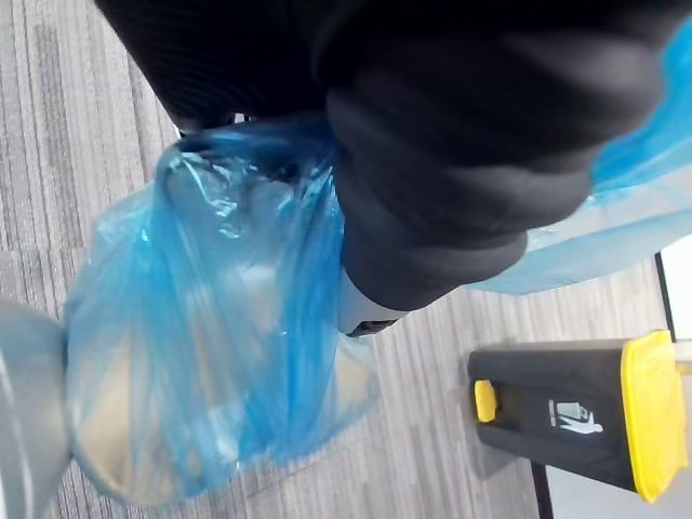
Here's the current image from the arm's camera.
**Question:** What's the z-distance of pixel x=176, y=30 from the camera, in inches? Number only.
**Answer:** 2.4

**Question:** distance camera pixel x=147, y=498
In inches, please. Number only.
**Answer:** 3.7

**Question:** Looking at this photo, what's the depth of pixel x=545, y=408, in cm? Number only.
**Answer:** 86.8

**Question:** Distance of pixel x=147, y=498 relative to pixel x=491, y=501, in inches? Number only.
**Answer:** 51.0

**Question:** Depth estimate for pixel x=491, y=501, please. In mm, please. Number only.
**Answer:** 1073

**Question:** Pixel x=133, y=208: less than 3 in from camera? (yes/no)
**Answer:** No.

